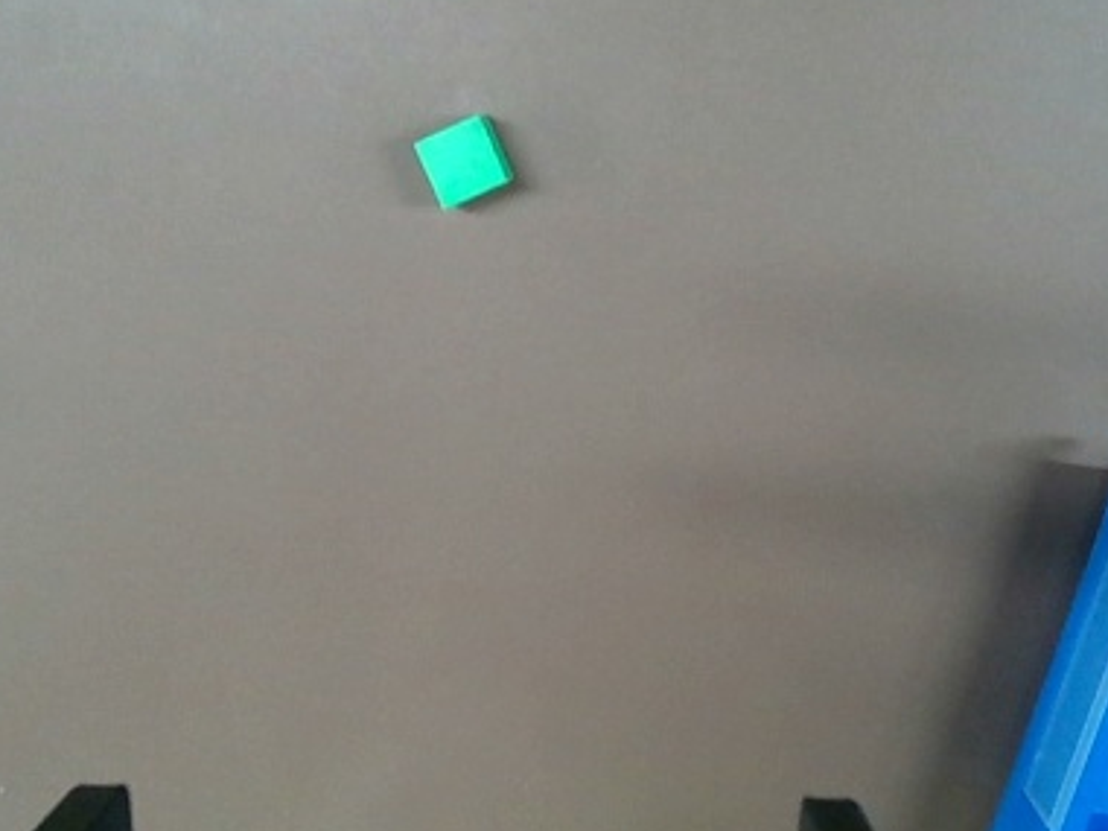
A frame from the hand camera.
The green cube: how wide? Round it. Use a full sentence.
The width of the green cube is 4 cm.
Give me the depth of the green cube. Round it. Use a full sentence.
Relative to the camera, the green cube sits at a depth of 54 cm.
